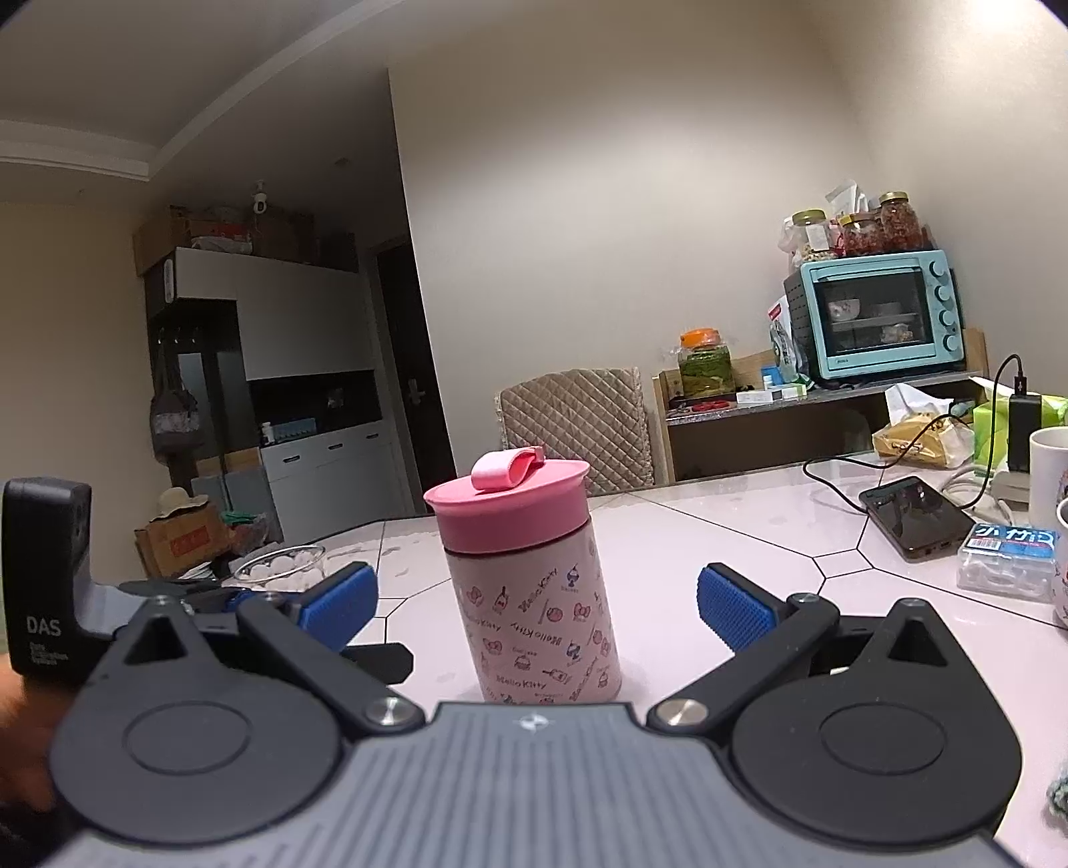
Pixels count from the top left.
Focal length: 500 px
Q1. What is the direct line distance between the pink cap at (517, 499) and the teal oven at (866, 318)?
A1. They're about 113.8 cm apart.

Q2. Depth estimate for the teal oven at (866, 318), please.
A2. Roughly 96.9 cm.

Q3. longest dimension the pink cap at (517, 499)
A3. It's about 7.3 cm long.

Q4. What distance is the pink cap at (517, 499) from the camera at?
A4. Approximately 22.6 cm.

